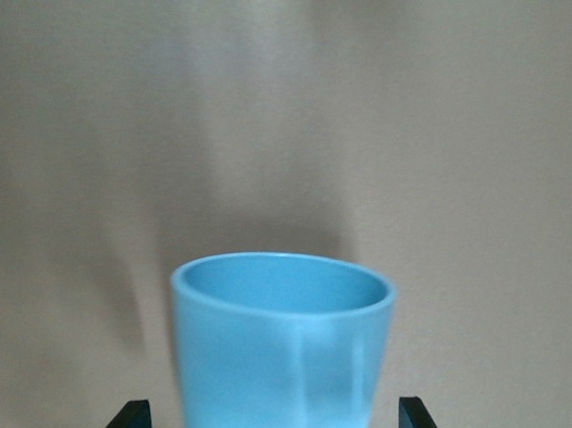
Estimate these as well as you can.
* **finger-to-cup gap:** 2 inches
